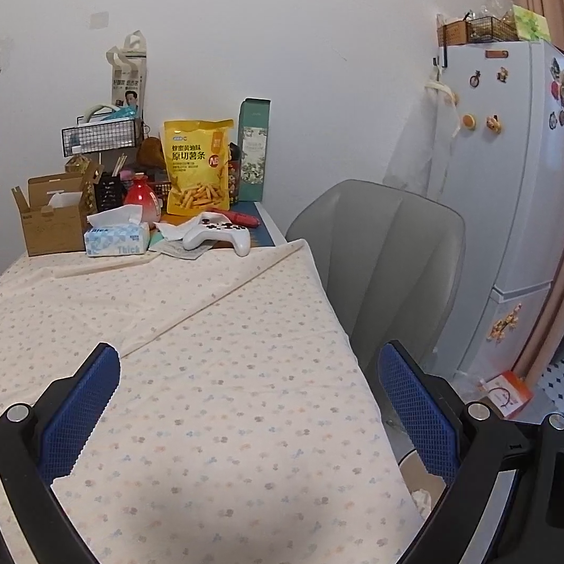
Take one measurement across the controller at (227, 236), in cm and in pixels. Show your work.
True size ≈ 14.2 cm
Edge pixels: (188, 231), (250, 239)
Size in the image = √((250 − 188)² + (239 − 231)²) = 63 px
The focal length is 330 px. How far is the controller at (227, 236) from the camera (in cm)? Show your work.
Depth = focal length × true size / size in the image = 330 × 14.2 / 63 = 74.4 cm
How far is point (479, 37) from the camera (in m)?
0.739
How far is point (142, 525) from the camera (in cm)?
20.5
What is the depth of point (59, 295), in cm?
53.3
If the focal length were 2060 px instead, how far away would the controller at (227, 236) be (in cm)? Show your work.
Depth = focal length × true size / size in the image = 2060 × 14.2 / 63 = 464.3 cm
